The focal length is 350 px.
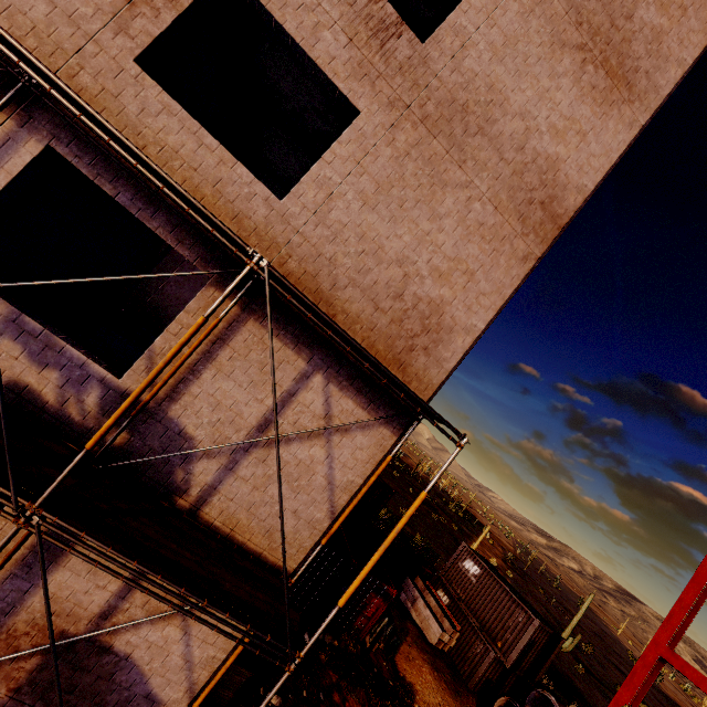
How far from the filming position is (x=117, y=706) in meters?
6.13

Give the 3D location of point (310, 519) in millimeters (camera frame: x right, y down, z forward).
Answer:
(-810, 3167, 6734)

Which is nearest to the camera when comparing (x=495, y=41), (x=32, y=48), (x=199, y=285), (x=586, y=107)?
(x=32, y=48)

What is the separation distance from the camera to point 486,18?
22.3ft

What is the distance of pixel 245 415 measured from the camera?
628cm

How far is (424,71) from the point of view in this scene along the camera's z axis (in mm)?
6586

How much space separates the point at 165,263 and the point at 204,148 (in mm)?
12484

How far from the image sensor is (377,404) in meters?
6.88

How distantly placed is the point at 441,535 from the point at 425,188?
251 feet

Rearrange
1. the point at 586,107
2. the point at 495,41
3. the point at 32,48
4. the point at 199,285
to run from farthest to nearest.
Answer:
the point at 199,285 > the point at 586,107 > the point at 495,41 > the point at 32,48

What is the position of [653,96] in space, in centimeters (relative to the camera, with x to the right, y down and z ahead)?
(674, -577, 795)

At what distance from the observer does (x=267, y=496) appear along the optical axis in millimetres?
6492

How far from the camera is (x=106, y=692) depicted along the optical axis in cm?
607

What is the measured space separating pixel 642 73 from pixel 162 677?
50.9ft

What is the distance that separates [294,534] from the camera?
6.68m

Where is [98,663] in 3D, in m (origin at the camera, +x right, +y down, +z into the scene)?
(-4.32, 5.26, 6.00)

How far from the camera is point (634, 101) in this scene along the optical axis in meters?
7.82

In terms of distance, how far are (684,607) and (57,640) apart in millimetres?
14956

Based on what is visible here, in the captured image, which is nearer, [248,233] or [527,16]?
[248,233]

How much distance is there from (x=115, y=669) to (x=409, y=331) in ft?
25.8

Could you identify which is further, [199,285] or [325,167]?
[199,285]

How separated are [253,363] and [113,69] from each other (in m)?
4.97

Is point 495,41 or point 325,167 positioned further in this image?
point 495,41
